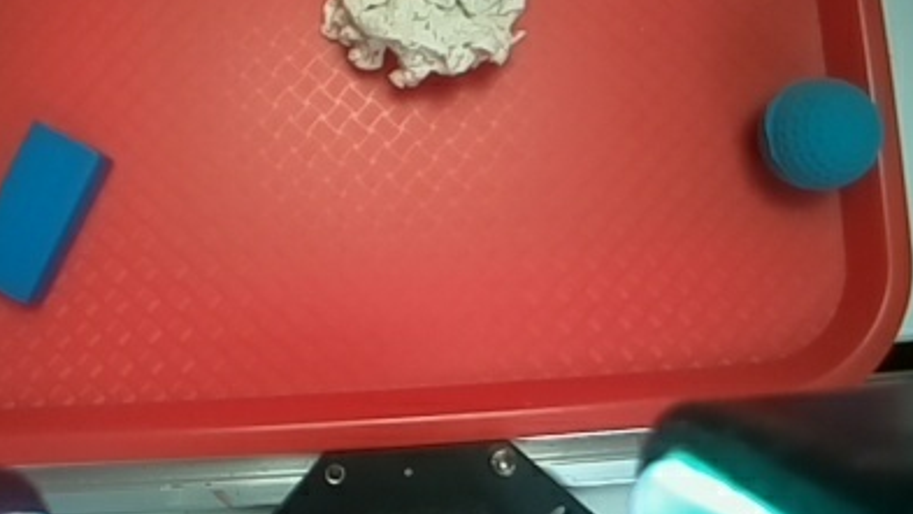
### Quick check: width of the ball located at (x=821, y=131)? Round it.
4cm

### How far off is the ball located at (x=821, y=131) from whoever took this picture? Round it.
25cm

